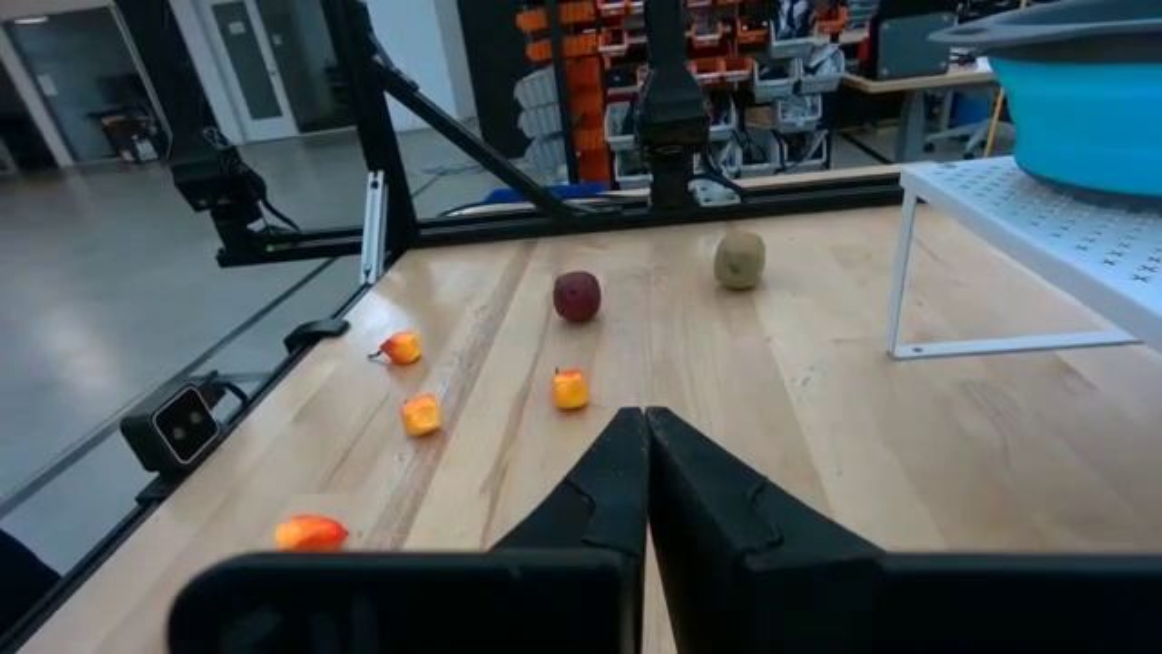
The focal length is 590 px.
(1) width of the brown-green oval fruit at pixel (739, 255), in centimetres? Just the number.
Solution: 4.5
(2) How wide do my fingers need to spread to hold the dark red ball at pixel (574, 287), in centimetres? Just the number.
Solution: 4.1
